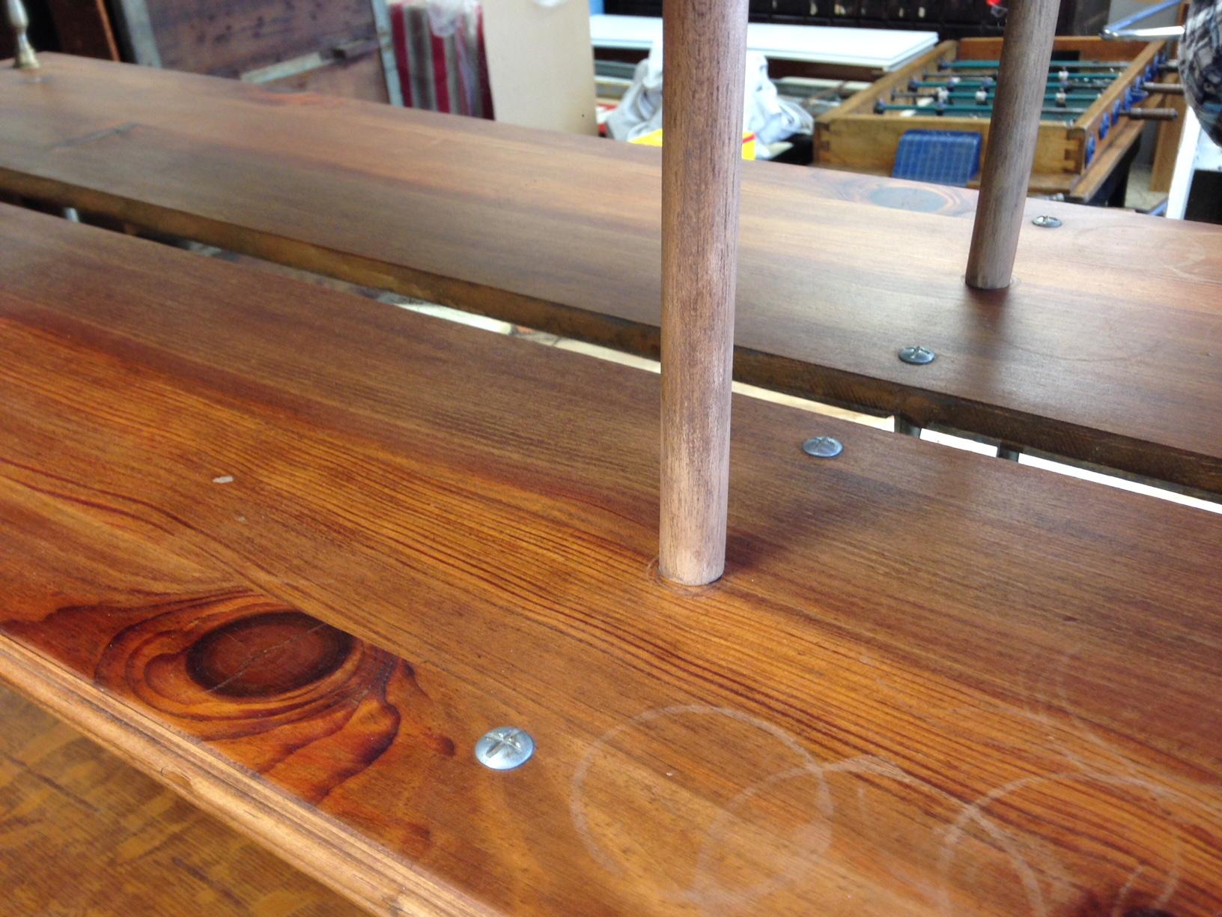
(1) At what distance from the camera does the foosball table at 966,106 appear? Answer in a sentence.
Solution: It's roughly 3.54 m from the lens.
